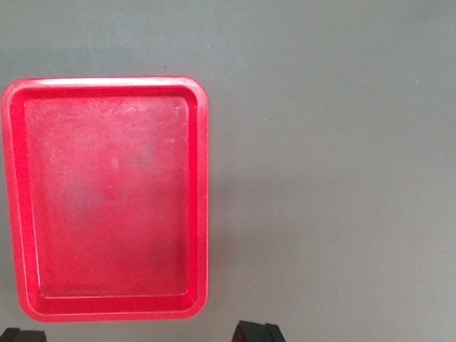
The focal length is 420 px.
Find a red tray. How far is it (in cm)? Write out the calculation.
Position in the image: (106, 169)
Edges: (103, 77), (108, 320)
Size in the image = sqrt((108 - 103)^2 + (320 - 77)^2) = 243 px
Physical size: about 33.0 cm
Depth = focal length * physical size / size in the image = 420 * 33.0 / 243 = 57.0 cm
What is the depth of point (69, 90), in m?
0.536
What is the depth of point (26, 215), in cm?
57.6
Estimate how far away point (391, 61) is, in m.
0.554
